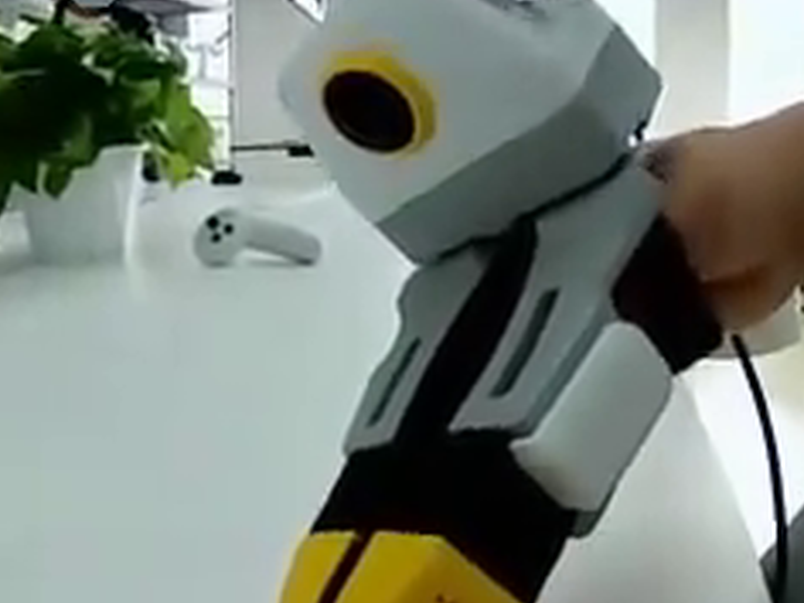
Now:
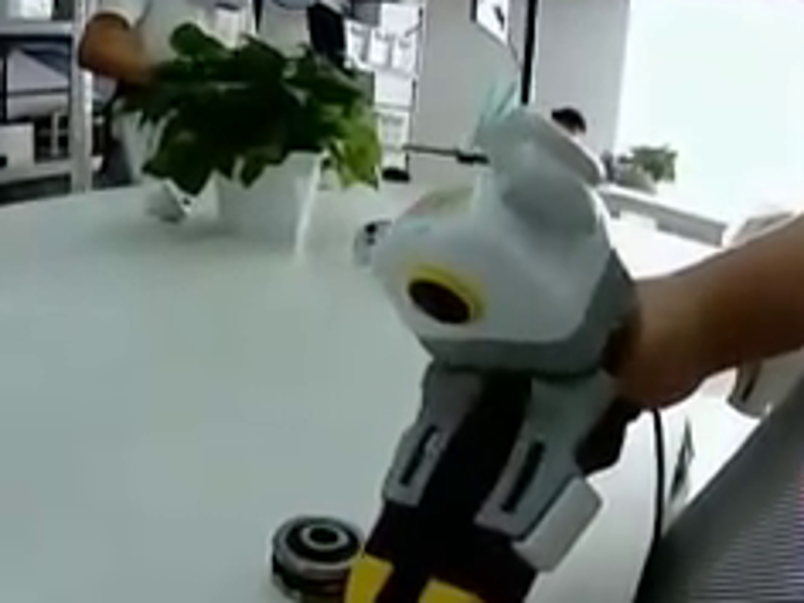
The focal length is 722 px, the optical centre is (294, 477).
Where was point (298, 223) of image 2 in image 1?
[123, 235]
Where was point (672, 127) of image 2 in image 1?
hidden
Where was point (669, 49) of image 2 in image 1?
hidden
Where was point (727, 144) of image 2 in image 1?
hidden
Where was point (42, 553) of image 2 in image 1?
out of view
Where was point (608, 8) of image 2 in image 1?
out of view
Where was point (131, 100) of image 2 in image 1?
out of view
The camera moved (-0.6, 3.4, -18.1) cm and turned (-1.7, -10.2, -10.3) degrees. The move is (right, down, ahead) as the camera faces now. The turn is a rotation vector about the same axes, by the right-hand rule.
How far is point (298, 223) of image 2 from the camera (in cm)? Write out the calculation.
Match in image 1: (123, 235)
Lens distortion: too large to triangulate
Depth: about 96.5 cm
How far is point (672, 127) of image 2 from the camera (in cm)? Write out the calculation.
Match in image 1: hidden, so can't triangulate
Depth: about 445.6 cm
